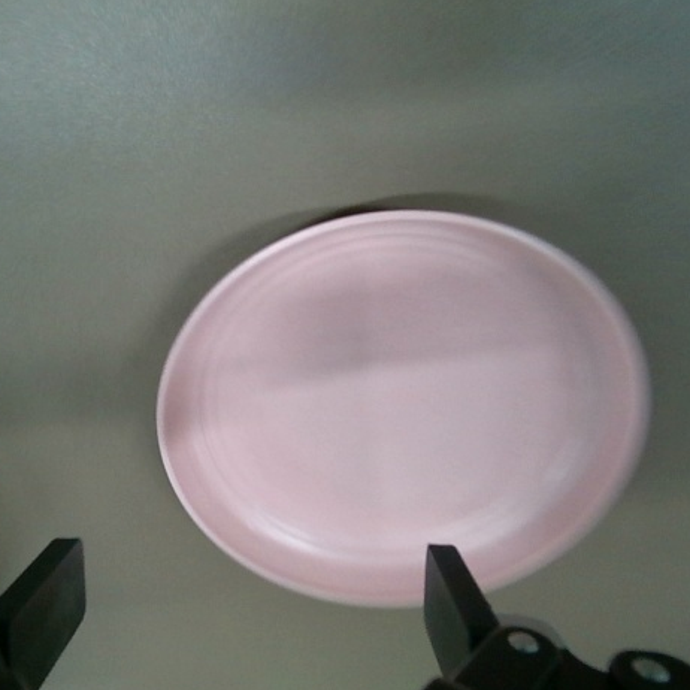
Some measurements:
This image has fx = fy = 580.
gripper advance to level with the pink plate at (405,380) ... 89 millimeters
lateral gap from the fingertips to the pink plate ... right: 59 millimeters
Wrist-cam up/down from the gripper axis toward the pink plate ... up
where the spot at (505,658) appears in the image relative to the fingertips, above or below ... below
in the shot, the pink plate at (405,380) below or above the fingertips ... above
